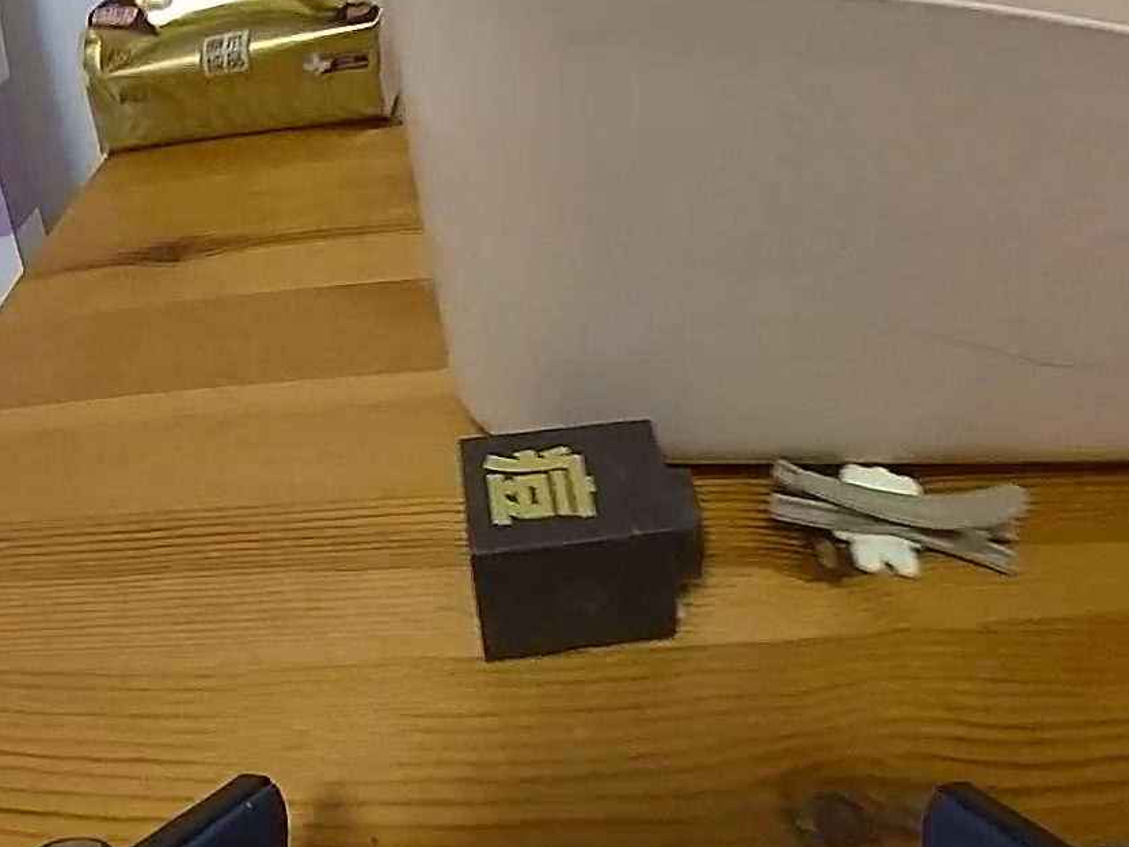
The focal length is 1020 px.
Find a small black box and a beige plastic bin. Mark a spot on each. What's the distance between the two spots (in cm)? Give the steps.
Small black box: pixel (588, 539), depth ≈ 18.0 cm
Beige plastic bin: pixel (783, 154), depth ≈ 16.5 cm
Gap in the image plane ≈ 7.5 cm
Depth gap = 18.0 - 16.5 = 1.5 cm
Total distance = √(gap in the image plane² + depth gap²) = √(7.5² + 1.5²) = 7.6 cm
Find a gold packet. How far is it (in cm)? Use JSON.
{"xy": [249, 31], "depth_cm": 36.2}
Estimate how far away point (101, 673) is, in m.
0.198
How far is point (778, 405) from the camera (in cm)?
21.3
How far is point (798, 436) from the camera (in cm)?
22.1
